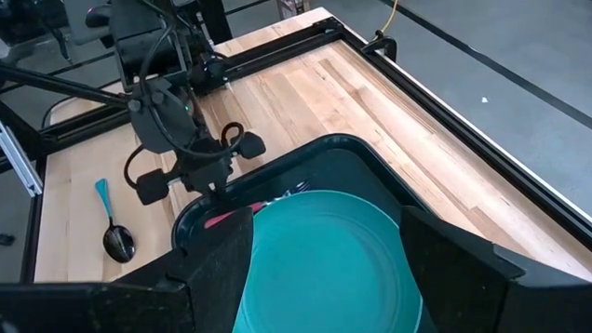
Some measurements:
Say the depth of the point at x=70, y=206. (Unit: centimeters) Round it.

Maybe 56 cm.

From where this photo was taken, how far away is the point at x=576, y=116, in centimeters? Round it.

Somewhere near 157 cm.

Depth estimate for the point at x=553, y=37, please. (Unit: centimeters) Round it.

Close to 199 cm.

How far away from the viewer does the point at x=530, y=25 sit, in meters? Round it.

The camera is 2.10 m from the point at x=530, y=25.

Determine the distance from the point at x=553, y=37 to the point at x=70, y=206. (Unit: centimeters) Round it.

My estimate is 276 cm.

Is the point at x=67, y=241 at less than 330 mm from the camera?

No.

